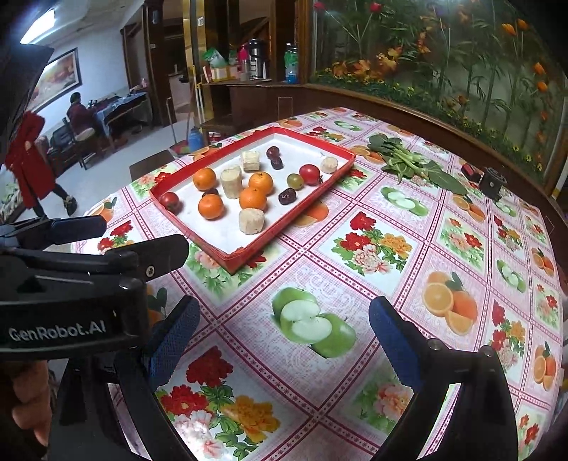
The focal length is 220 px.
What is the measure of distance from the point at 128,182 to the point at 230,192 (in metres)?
2.12

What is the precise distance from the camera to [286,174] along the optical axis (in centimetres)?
34.6

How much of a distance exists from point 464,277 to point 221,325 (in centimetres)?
29.6

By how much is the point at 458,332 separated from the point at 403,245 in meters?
0.13

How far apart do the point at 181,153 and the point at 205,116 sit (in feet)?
1.48

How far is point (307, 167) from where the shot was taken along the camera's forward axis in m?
0.31

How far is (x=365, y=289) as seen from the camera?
0.21 meters

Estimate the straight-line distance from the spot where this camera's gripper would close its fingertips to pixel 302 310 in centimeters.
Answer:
7.5

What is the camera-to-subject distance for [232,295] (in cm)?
20.5

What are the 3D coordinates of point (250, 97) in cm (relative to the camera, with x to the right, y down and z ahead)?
(-23.8, -103.6, 137.6)

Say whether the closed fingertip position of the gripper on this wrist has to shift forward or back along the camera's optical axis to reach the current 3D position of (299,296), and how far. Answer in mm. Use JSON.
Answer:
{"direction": "forward", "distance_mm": 75}

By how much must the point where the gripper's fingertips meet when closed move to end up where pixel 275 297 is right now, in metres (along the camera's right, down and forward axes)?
(-0.008, 0.022, 0.075)

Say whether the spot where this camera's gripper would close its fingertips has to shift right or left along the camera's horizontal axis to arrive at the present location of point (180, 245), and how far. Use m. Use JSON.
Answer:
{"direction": "left", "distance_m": 0.055}

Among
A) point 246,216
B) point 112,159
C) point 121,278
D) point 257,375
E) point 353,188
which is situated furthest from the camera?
point 112,159

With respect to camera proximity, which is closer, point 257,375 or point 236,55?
point 257,375

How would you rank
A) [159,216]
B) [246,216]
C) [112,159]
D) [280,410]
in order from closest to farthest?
1. [280,410]
2. [246,216]
3. [159,216]
4. [112,159]

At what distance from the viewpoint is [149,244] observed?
0.281ft

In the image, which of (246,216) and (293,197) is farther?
(293,197)

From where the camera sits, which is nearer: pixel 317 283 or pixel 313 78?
pixel 317 283

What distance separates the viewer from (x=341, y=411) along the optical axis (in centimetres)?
12.8

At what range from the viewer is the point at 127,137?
8.778 feet

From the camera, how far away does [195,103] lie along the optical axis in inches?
70.05

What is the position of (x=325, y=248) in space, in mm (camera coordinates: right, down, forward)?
(49, 14, 245)

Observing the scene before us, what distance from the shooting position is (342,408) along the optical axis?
0.426 feet

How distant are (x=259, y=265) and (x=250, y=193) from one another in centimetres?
9.1

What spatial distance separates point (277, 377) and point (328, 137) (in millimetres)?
485

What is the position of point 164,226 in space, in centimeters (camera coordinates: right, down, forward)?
(-16.2, -1.3, 27.0)
